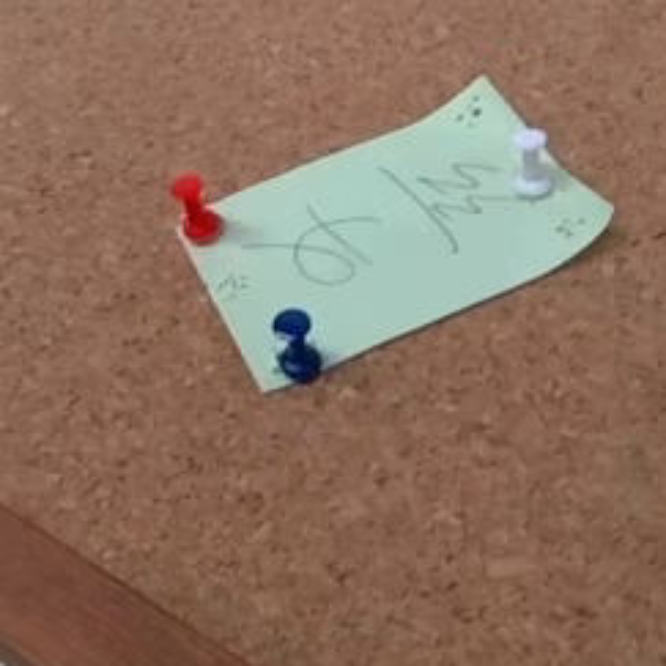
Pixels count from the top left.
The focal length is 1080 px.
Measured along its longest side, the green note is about 7.2 cm.
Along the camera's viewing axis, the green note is 21.3 cm out.
